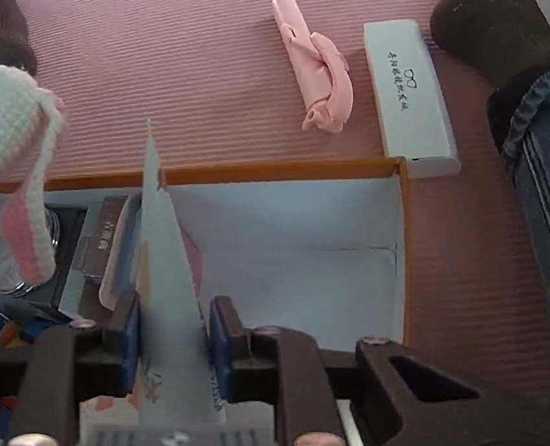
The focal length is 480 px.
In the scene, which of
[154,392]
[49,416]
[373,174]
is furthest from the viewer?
[373,174]

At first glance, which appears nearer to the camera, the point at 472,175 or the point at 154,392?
the point at 154,392

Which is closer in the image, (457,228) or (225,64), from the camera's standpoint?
(457,228)

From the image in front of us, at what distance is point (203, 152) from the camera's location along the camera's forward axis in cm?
41.7

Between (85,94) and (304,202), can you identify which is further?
(85,94)

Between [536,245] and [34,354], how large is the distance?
0.290 metres

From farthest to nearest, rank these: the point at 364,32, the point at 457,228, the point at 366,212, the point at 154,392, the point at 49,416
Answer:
the point at 364,32, the point at 457,228, the point at 366,212, the point at 154,392, the point at 49,416

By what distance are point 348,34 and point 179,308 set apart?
0.409 metres

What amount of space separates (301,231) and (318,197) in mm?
48

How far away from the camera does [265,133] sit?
16.31 inches

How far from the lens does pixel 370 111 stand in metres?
0.405

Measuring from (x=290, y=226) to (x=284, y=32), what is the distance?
0.212m

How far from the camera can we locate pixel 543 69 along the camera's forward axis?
0.922 feet

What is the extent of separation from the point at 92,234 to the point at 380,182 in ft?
0.601

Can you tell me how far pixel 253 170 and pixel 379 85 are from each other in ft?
0.564

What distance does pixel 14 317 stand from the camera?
1.063 ft

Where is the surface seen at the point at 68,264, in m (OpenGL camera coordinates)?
(-0.136, -0.029, -0.303)

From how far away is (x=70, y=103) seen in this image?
48.5 centimetres

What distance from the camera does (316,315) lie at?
13.05 inches

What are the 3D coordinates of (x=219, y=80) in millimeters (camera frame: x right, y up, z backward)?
(-51, 138, -455)

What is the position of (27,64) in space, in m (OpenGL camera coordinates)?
(-0.292, 0.191, -0.506)

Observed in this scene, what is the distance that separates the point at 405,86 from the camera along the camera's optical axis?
1.234 ft

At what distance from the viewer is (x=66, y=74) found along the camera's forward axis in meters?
0.512
